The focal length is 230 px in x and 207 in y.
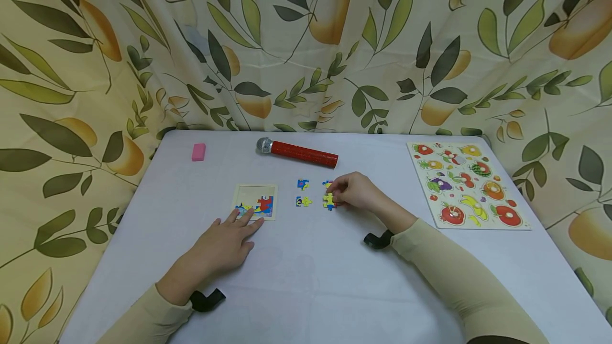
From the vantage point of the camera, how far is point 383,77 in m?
0.558

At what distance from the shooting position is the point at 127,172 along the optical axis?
54.8cm

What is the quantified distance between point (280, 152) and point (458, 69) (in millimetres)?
486

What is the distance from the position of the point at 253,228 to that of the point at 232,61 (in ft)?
1.399

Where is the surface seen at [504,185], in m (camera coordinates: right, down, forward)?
(0.554, 0.040, 0.608)

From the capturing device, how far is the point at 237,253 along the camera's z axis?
1.415 feet

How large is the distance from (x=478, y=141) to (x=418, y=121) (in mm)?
206

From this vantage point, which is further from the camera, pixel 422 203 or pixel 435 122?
pixel 435 122

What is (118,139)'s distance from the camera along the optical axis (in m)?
0.509

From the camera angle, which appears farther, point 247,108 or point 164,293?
point 247,108

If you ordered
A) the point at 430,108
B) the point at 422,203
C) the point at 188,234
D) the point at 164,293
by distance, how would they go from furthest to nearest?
1. the point at 430,108
2. the point at 422,203
3. the point at 188,234
4. the point at 164,293

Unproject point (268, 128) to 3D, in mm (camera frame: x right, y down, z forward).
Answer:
(-87, -150, 709)

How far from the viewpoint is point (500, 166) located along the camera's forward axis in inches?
25.43

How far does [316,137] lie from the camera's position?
70.4 centimetres

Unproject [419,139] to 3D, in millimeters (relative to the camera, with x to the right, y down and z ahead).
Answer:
(381, -112, 707)

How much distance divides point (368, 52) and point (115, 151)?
23.95 inches

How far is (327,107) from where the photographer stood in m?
0.630

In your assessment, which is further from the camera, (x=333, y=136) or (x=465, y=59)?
(x=333, y=136)

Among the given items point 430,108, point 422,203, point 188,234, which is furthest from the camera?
point 430,108

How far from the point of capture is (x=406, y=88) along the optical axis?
58.8 centimetres

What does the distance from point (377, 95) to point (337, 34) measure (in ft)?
0.642

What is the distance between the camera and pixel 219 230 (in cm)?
44.3

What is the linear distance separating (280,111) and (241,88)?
4.79 inches
